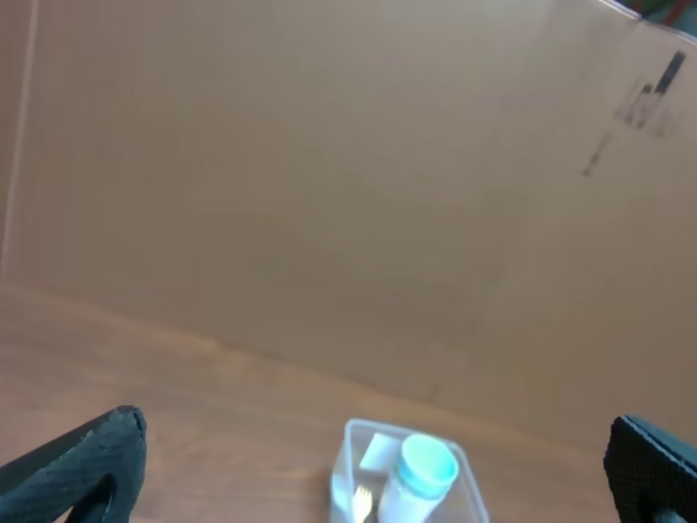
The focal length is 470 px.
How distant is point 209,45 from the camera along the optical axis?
2.246 ft

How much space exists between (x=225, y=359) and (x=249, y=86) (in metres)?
0.454

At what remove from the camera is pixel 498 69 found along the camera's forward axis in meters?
0.705

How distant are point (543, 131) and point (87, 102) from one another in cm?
69.7

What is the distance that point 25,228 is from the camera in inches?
30.88

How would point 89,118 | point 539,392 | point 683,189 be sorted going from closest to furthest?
point 89,118 < point 683,189 < point 539,392

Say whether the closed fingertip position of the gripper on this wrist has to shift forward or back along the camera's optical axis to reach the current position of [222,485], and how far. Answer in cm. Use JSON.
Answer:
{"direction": "forward", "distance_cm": 51.5}

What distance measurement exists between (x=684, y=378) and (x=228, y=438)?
92.3cm

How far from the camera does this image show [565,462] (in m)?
0.926

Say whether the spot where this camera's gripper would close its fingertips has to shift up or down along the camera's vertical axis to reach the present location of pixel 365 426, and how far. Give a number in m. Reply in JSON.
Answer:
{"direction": "down", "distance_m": 0.196}

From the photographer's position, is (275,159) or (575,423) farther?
(575,423)

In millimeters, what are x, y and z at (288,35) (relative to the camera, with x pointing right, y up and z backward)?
(-86, 323, -681)

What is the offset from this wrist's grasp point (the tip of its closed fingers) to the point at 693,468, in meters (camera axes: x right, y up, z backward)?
(0.047, 0.003, 0.028)

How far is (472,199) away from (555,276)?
0.737 ft

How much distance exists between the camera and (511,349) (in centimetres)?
90.4

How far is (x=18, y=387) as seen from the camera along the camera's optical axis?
0.634 m

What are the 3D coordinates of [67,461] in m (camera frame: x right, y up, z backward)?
(-0.043, -0.031, -0.075)

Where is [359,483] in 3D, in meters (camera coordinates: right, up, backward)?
(0.017, -0.326, -0.692)

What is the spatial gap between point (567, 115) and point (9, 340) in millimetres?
905

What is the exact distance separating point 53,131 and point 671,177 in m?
1.001

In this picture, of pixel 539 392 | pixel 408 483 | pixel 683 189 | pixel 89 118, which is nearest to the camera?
pixel 408 483

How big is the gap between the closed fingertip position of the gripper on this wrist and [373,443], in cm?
62.1

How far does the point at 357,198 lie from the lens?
77.8 centimetres

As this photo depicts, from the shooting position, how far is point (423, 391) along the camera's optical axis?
934mm

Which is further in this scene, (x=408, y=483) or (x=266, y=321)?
(x=266, y=321)

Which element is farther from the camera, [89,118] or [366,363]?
[366,363]

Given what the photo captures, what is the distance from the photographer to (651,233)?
32.16 inches
